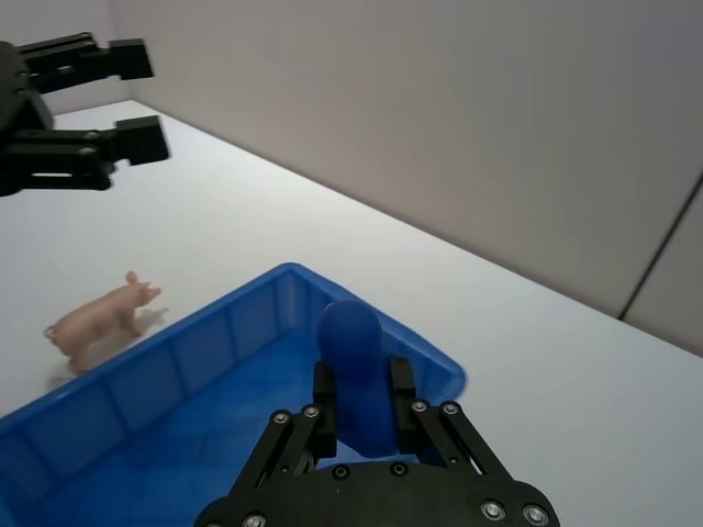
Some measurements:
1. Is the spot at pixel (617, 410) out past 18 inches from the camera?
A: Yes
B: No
B: No
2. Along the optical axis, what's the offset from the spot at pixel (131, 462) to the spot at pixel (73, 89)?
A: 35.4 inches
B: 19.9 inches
B: 19.9 inches
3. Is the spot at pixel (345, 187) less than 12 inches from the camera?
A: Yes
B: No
B: No
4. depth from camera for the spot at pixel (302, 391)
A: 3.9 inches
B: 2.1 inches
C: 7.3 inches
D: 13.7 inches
D: 13.7 inches
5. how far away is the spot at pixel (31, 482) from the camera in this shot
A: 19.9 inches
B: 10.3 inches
B: 10.3 inches
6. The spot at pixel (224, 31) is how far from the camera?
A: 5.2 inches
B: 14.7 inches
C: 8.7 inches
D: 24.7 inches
D: 24.7 inches
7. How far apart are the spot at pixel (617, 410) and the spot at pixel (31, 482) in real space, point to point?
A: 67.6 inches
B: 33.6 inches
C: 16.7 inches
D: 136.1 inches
C: 16.7 inches
